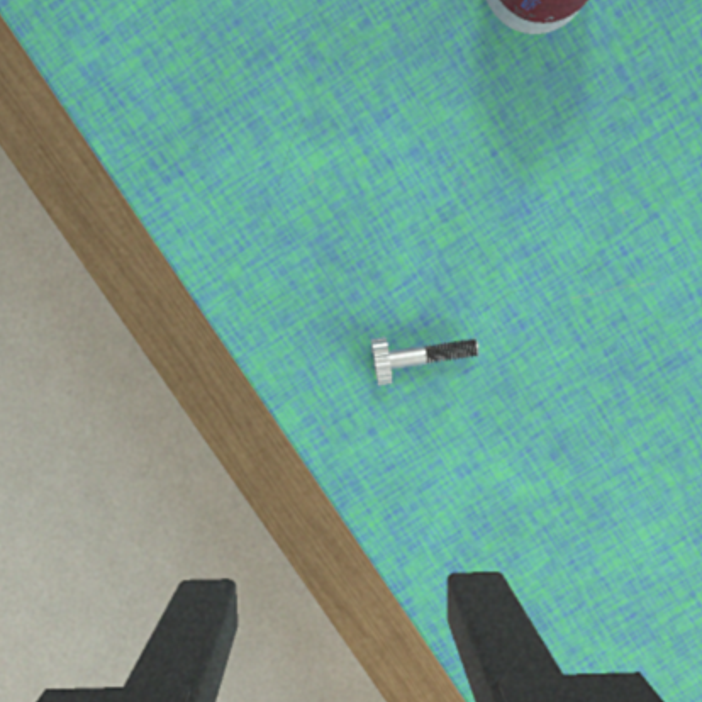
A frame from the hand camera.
Judge whether pixel x=626, y=155 lies more than 70 centimeters away from the camera. Write 1 for yes and 0 for no.
0
Which of these is closer to the viewer: pixel x=192, y=404 or pixel x=306, y=172?
Pixel x=306, y=172.
How far does the camera sit from the bolt located at x=417, y=355? A rough figure will do.
37 centimeters.
Depth-wise, which is further back, pixel x=14, y=224 or pixel x=384, y=550?
Pixel x=14, y=224.
Pixel x=19, y=350 is how far from the camera? A rough figure will do.
87 centimeters.
